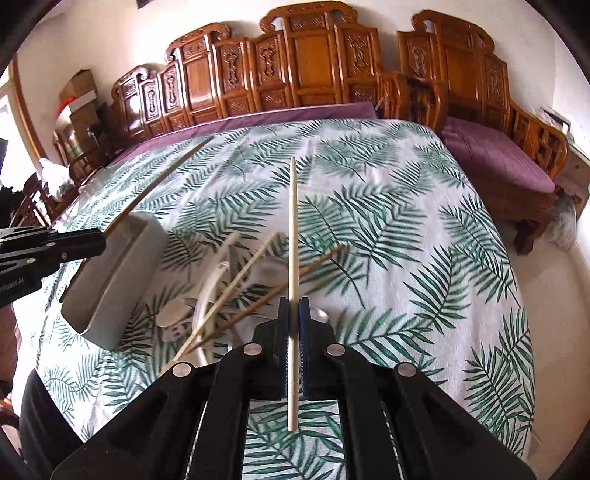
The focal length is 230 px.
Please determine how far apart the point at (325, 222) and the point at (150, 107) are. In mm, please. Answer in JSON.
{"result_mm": 1725}

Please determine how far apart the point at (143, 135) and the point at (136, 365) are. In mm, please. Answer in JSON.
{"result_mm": 1815}

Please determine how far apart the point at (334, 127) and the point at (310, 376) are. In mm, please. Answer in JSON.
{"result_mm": 559}

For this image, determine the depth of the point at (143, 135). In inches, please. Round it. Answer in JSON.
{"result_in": 52}

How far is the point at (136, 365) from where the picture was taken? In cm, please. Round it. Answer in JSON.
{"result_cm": 19}

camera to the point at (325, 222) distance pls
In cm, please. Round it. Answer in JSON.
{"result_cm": 29}

